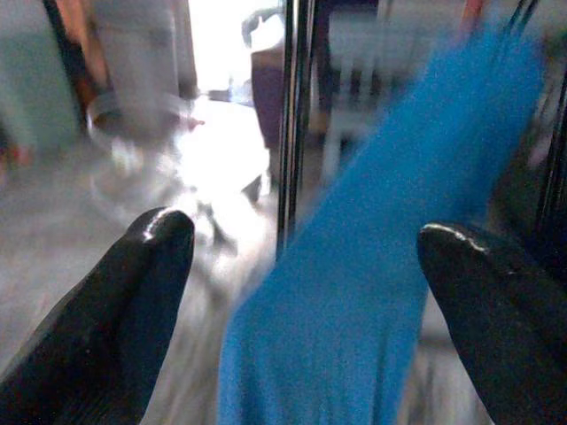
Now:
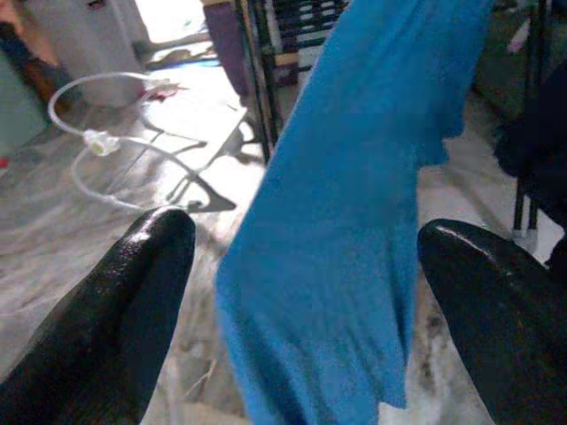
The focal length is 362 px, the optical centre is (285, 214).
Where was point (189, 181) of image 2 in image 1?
[199, 211]
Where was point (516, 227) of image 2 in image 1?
hidden
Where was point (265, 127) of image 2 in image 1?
[286, 180]
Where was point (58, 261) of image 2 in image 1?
[51, 264]
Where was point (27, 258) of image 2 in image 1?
[23, 255]
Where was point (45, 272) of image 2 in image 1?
[36, 272]
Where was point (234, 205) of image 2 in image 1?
[235, 252]
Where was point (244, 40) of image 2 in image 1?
[286, 98]
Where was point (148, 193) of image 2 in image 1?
hidden
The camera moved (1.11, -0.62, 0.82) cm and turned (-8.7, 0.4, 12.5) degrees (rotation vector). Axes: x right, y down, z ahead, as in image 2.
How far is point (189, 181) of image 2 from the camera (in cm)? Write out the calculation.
In image 1: (199, 211)
Lens distortion: small
With the camera's turn undone = (199, 211) rotated by (8.7, -0.4, -12.5) degrees = (191, 175)
Parallax in y = 175 - 181 = -6 px, too small to triangulate
Depth ≈ 131.2 cm
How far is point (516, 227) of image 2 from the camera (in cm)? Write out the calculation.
In image 1: hidden, so can't triangulate
Depth ≈ 88.5 cm
